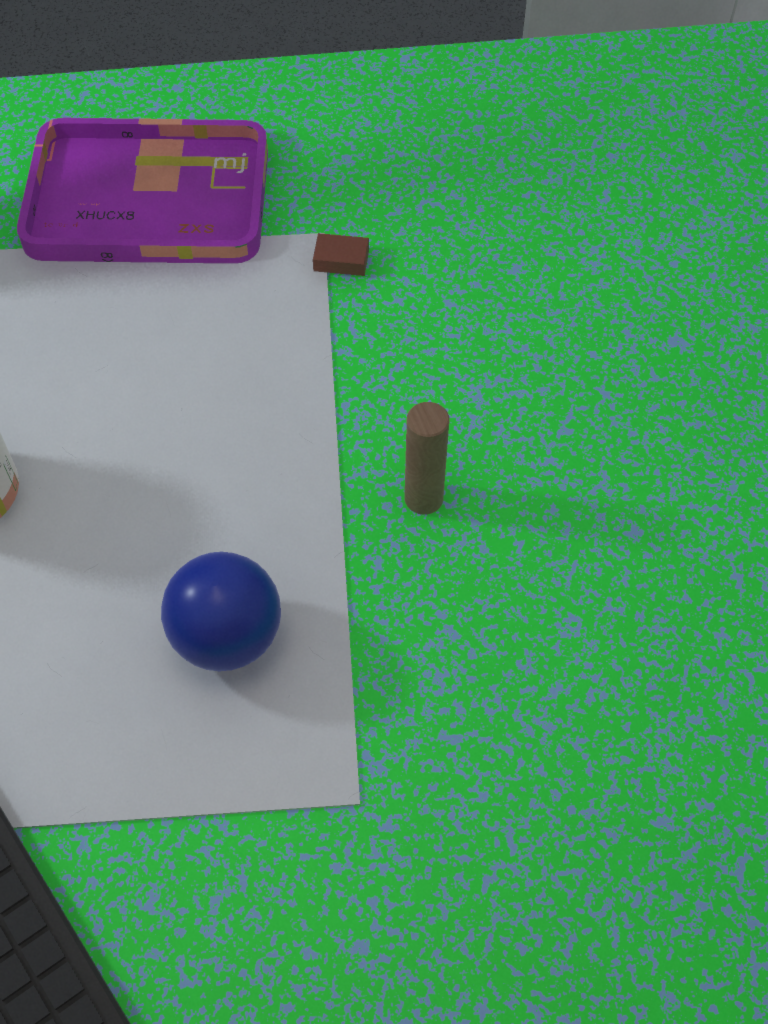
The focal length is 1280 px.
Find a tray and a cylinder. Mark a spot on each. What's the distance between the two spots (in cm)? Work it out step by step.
Tray: at (145, 191), depth ≈ 92.8 cm
Cylinder: at (426, 457), depth ≈ 73.8 cm
Difference in the image plane ≈ 28.1 cm
Depth difference = 92.8 − 73.8 = 19.0 cm
Straight-line distance = √(difference in the image plane² + depth difference²) = √(28.1² + 19.0²) = 33.9 cm
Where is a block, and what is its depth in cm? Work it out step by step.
Position in the image: (341, 254)
Edges: (314, 252), (367, 256)
Apparent size = √((367 − 314)² + (256 − 252)²) = 53 px
Physical size ≈ 3.7 cm
Depth = focal length × physical size ÷ apparent size = 1280 × 3.7 ÷ 53 = 89.4 cm
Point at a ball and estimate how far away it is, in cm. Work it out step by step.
Position in the image: (221, 611)
Edges: (161, 611), (280, 611)
Apparent size = 280 − 161 = 119 px
Physical size ≈ 6.5 cm
Depth = focal length × physical size ÷ apparent size = 1280 × 6.5 ÷ 119 = 69.9 cm
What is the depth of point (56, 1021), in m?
0.625
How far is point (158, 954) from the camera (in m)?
0.657
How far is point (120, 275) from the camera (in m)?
0.891
